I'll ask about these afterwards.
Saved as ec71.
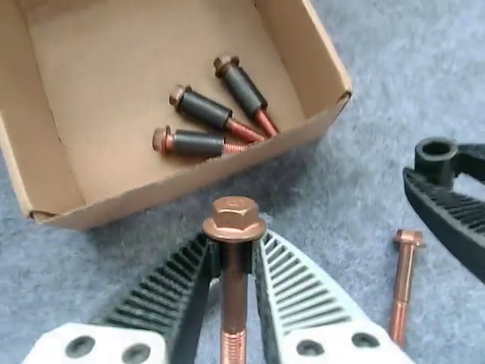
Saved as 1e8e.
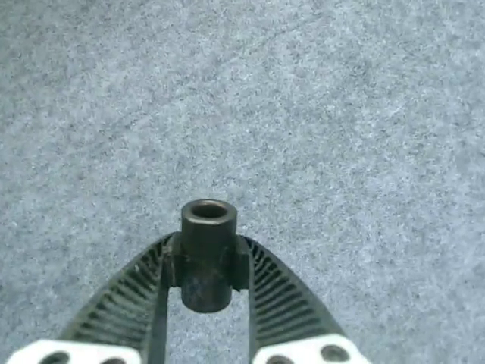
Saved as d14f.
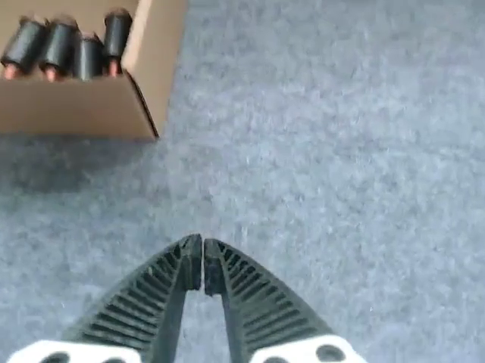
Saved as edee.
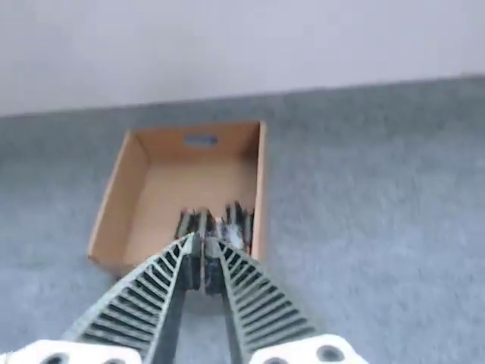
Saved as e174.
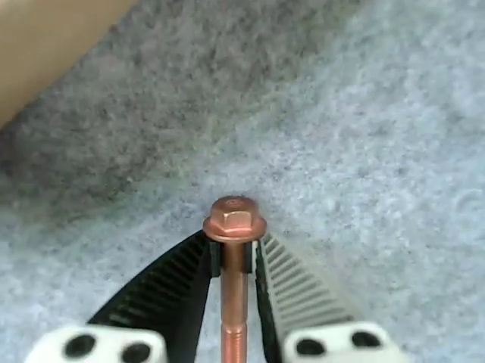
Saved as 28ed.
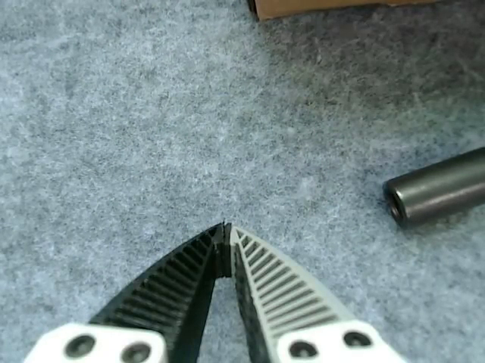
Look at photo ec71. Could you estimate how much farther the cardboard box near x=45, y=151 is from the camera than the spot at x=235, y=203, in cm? My estimate is 9.8 centimetres.
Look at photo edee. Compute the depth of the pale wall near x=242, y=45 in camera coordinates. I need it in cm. It's about 48.7 centimetres away.
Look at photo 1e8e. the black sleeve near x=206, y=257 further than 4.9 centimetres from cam yes
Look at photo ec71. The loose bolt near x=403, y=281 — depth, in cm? Estimated at 22.2 centimetres.
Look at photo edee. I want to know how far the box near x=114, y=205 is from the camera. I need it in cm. 41.2 centimetres from the camera.
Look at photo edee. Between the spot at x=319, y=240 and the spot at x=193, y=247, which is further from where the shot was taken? The spot at x=319, y=240, by depth.
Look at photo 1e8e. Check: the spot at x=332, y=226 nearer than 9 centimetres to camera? no
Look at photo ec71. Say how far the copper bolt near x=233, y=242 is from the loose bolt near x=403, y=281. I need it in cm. Straight line: 15.8 centimetres.
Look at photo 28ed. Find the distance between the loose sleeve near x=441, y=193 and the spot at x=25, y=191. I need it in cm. Looks like 16.0 centimetres.
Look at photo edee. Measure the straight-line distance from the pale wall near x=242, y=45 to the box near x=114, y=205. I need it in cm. Approximately 28.0 centimetres.
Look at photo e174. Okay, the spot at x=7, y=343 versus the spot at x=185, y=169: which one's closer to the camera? That would be the spot at x=185, y=169.
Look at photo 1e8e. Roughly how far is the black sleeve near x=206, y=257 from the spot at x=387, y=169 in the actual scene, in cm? 12.6 centimetres
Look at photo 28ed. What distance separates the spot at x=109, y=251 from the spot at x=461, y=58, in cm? About 15.4 centimetres.
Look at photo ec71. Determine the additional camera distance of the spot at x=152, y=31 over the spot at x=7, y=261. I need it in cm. 5.0 centimetres farther.
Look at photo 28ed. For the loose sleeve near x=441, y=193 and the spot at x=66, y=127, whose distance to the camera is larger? That would be the spot at x=66, y=127.
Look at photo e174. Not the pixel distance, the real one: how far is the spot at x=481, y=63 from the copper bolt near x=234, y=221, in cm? That's roughly 8.4 centimetres.
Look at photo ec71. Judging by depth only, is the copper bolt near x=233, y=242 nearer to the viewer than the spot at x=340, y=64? yes
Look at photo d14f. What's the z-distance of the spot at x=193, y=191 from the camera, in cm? Roughly 20.0 centimetres.
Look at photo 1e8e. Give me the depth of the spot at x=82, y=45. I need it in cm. Somewhere near 23.6 centimetres.
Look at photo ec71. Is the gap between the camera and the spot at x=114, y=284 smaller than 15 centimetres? no
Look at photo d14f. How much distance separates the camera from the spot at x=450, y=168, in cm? Around 20.4 centimetres.
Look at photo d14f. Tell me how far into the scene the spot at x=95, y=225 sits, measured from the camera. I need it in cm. Estimated at 19.3 centimetres.
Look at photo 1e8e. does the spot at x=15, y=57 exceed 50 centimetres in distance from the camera no
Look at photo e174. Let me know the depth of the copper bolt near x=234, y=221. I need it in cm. About 11.0 centimetres.
